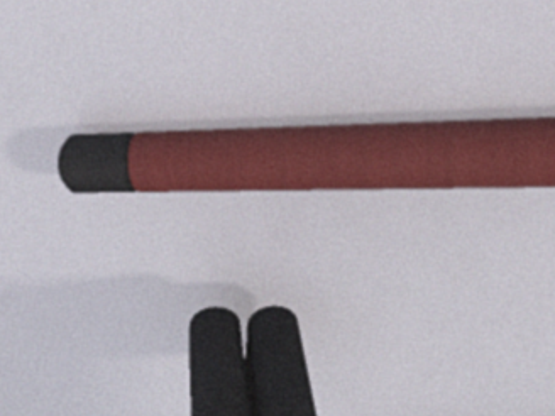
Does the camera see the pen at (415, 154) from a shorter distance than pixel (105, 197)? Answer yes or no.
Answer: Yes
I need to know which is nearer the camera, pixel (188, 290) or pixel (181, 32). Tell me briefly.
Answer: Pixel (181, 32) is closest.
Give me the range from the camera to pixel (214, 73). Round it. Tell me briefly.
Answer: Roughly 10 cm from the viewpoint.
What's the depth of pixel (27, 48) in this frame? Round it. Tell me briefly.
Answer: Estimated at 10 cm.
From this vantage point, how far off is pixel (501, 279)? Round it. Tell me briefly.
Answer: The camera is 11 cm from pixel (501, 279).
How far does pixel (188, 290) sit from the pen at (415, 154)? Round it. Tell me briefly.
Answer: About 5 cm, straight-line.
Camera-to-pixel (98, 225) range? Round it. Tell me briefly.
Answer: 12 cm.
